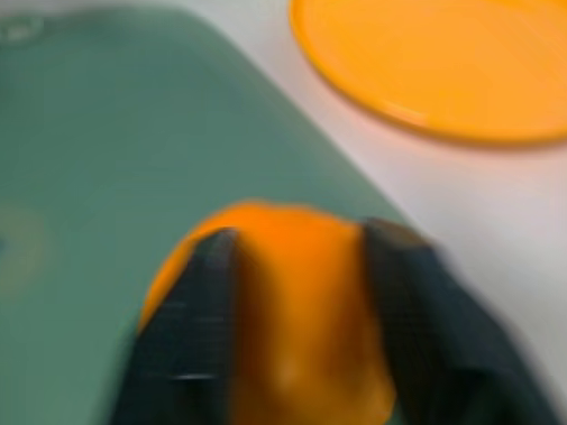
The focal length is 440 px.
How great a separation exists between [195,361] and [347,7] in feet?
0.924

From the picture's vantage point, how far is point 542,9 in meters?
0.294

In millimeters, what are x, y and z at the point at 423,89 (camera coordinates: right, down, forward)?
(76, -68, 247)

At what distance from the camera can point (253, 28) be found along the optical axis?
0.277 meters

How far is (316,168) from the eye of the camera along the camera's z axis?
8.27 inches

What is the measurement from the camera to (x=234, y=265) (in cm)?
8.7

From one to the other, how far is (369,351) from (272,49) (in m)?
0.217

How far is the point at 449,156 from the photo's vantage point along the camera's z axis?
0.223 m

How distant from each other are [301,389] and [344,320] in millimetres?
16

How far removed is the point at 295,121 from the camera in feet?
0.750

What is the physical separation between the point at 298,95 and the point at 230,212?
0.150 metres

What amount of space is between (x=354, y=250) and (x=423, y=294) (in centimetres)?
3.0

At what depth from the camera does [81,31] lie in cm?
26.1

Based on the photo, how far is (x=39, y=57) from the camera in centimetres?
24.4

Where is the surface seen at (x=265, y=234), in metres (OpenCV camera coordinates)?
(-0.004, 0.005, 0.099)

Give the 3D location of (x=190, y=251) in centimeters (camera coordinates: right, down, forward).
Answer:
(-1.8, 0.8, 8.6)

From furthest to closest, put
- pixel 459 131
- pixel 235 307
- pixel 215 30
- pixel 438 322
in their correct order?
pixel 215 30
pixel 459 131
pixel 235 307
pixel 438 322

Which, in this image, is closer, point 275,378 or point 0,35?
point 275,378

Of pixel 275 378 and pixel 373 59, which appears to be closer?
pixel 275 378

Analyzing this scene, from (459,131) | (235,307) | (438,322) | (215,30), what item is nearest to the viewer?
(438,322)

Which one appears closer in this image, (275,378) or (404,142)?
(275,378)

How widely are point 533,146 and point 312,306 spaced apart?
19.2cm

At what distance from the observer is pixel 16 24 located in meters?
0.263
